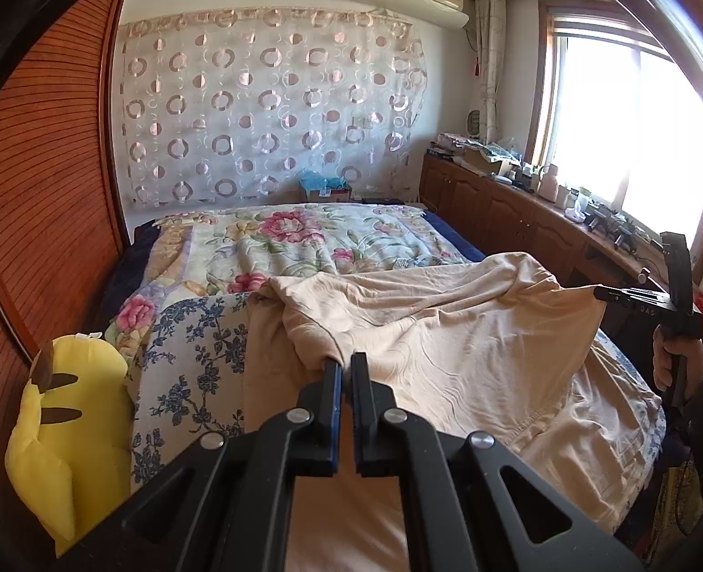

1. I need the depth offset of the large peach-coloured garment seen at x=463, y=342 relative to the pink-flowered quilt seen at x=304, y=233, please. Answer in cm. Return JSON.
{"answer_cm": -80.6}
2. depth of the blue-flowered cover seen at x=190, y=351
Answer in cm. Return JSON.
{"answer_cm": 26.5}
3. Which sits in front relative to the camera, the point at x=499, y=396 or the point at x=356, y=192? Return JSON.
{"answer": "point at x=499, y=396"}
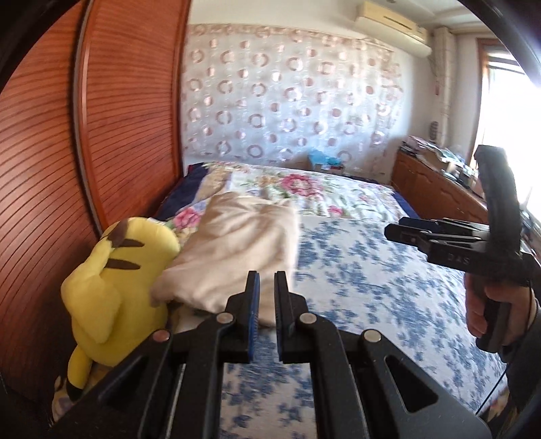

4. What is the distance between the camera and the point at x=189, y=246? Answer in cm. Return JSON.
{"answer_cm": 28.3}
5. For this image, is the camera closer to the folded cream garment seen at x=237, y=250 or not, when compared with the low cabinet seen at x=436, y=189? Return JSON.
{"answer": true}
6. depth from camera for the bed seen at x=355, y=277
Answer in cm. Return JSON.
{"answer_cm": 29.5}
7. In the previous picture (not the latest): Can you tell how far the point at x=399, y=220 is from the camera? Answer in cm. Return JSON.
{"answer_cm": 137.9}
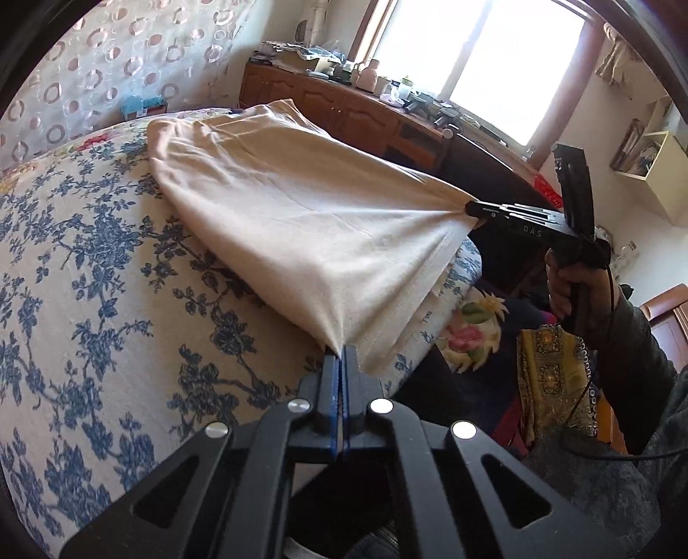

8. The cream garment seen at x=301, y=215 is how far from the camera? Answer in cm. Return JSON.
{"answer_cm": 21.5}
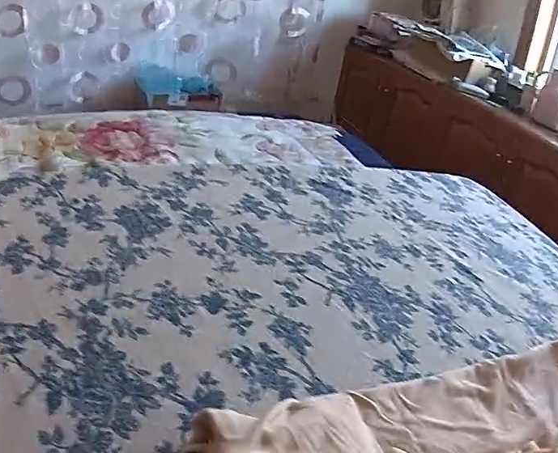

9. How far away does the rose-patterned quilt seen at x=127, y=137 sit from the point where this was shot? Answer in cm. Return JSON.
{"answer_cm": 135.0}
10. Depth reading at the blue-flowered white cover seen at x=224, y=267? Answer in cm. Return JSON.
{"answer_cm": 39.5}
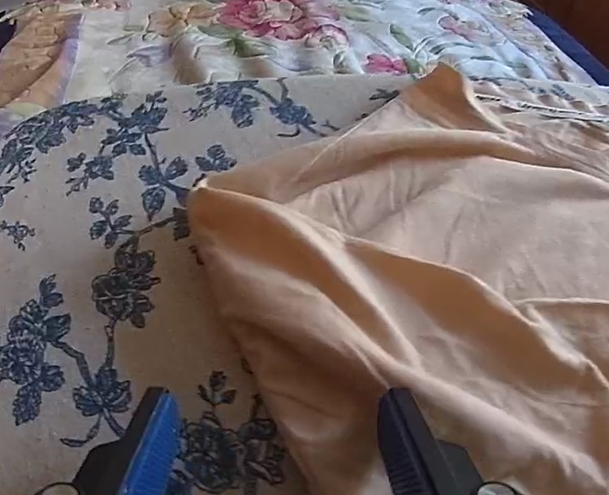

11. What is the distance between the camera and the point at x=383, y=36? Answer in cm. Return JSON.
{"answer_cm": 97.2}
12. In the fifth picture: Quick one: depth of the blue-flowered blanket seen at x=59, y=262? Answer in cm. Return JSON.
{"answer_cm": 17.2}
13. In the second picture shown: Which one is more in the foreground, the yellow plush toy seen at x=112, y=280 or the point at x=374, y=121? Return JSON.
{"answer": "yellow plush toy seen at x=112, y=280"}
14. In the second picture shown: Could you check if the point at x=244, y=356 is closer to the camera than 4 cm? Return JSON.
{"answer": false}
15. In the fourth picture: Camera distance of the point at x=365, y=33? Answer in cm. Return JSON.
{"answer_cm": 242.9}
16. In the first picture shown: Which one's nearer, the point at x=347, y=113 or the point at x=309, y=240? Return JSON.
{"answer": "point at x=309, y=240"}
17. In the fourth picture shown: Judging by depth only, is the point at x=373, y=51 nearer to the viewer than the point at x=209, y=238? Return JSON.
{"answer": false}
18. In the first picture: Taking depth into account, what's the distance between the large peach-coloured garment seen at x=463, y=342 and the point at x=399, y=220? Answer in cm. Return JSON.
{"answer_cm": 114.2}
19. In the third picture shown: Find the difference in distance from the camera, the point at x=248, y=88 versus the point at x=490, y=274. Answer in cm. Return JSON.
{"answer_cm": 85.7}
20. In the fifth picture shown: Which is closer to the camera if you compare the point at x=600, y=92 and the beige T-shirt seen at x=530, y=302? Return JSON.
{"answer": "beige T-shirt seen at x=530, y=302"}
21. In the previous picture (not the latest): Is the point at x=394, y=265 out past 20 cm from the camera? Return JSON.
{"answer": true}
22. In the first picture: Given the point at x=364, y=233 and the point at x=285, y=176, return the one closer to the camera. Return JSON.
{"answer": "point at x=364, y=233"}
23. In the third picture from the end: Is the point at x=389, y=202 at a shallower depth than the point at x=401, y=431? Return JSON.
{"answer": false}
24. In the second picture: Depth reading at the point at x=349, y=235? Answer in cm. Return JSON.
{"answer_cm": 38.7}
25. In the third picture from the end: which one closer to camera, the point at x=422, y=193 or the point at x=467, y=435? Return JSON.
{"answer": "point at x=467, y=435"}
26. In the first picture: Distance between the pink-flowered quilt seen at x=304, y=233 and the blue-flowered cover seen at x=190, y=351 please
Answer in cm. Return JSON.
{"answer_cm": 90.3}
